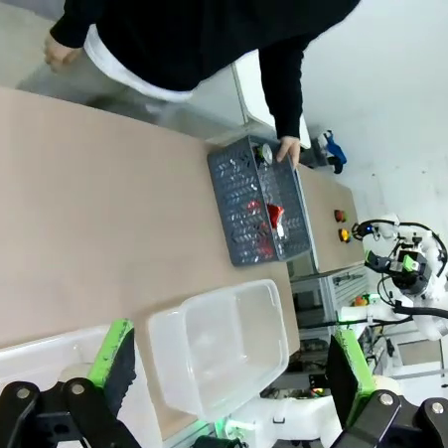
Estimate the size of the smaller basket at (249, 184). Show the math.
True span: about 28.1 cm
Edge pixels: (244, 138), (273, 261)
Span in pixels = sqrt((273 - 244)^2 + (261 - 138)^2) = 126 px
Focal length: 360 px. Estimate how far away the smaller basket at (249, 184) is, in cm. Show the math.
Depth = focal length * true span / span in pixels = 360 * 28.1 / 126 = 80.3 cm
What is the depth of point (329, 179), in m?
1.689
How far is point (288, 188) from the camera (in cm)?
92.7
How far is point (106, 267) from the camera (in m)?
0.562
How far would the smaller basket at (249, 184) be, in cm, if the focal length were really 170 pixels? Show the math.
Depth = focal length * true span / span in pixels = 170 * 28.1 / 126 = 37.9 cm
